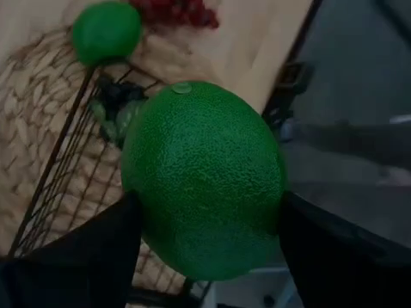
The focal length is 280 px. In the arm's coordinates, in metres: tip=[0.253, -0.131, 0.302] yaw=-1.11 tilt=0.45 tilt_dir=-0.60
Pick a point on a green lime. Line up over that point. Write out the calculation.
Green lime: pixel (203, 176)
Going straight down, the gripper lands at: (210, 205)
Error right in the image ≈ -0.010 m
Error up in the image ≈ 0.016 m
Image right, in the arm's axes = (cos(yaw), sin(yaw)) = (cos(-1.11), sin(-1.11)) = (0.445, -0.896)
Image up, in the arm's axes = (-sin(yaw), cos(yaw)) = (0.896, 0.445)
Move = error right × image right + error up × image up = -0.010 × (0.445, -0.896) + 0.016 × (0.896, 0.445) = (0.010, 0.016) m
New position = tip + move = (0.253, -0.131) + (0.010, 0.016) = (0.263, -0.115) m
Length of the move = √(0.010² + 0.016²) = 0.019 m
Lined up to begin with (within 0.02 m)? 0.019 < 0.02, so yes
